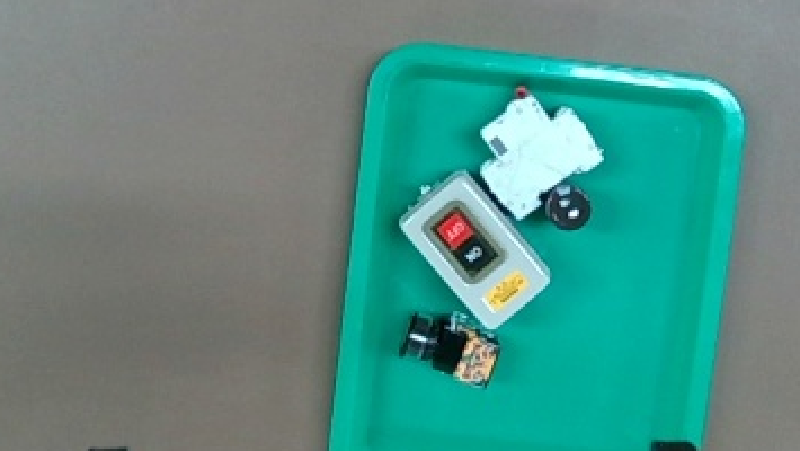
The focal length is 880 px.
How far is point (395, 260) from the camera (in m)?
0.630
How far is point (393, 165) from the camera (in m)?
0.617
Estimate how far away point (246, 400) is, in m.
0.643
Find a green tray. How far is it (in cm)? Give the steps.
Position in the image: (607, 359)
Edge pixels: (349, 268), (721, 312)
Apparent size = √((721 - 349)² + (312 - 268)²) = 375 px
Actual size ≈ 26.2 cm
Depth = focal length × actual size / apparent size = 880 × 26.2 / 375 = 61.5 cm
